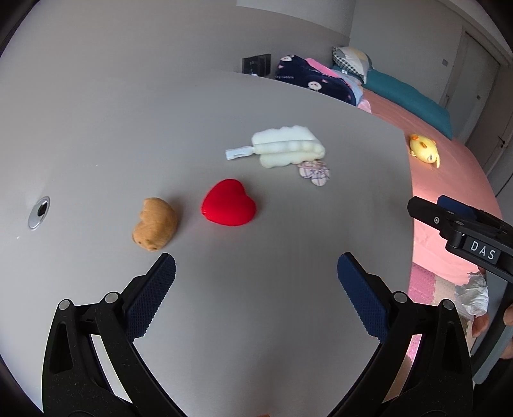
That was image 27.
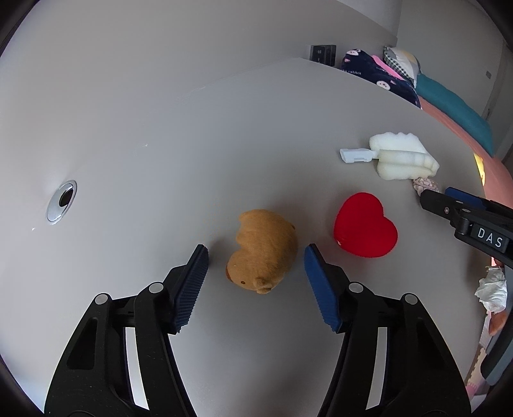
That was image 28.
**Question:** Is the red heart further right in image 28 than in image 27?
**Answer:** Yes

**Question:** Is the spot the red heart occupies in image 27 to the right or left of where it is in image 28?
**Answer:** Left

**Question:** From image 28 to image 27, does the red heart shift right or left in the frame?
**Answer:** Left

